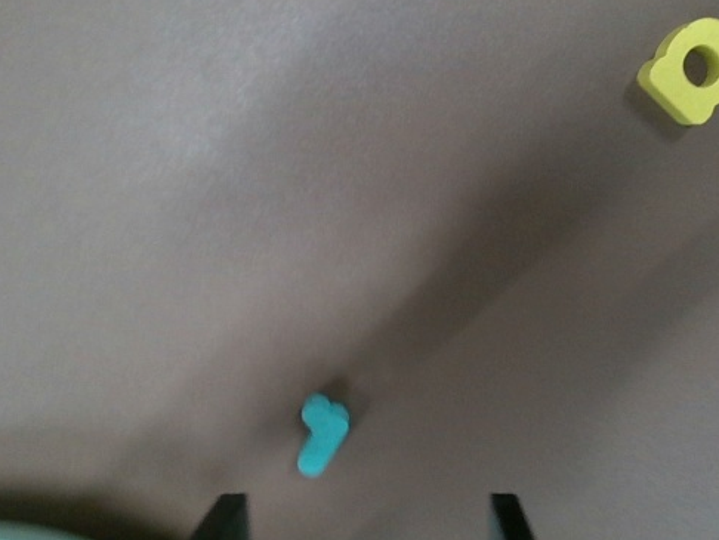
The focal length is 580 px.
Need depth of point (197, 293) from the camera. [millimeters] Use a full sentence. Measured from the camera, point (197, 293) is 183 millimeters away.
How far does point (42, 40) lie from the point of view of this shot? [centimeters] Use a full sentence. In camera coordinates, point (42, 40) has a depth of 16.5 centimeters.
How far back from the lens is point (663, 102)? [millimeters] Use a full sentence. Looking through the camera, point (663, 102) is about 164 millimeters away.
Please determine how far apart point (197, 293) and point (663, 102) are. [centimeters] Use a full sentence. Measured in 3D, the distance from point (197, 293) to point (663, 102) is 15.2 centimeters.
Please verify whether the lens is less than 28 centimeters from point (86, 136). Yes.
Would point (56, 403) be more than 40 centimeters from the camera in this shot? No.
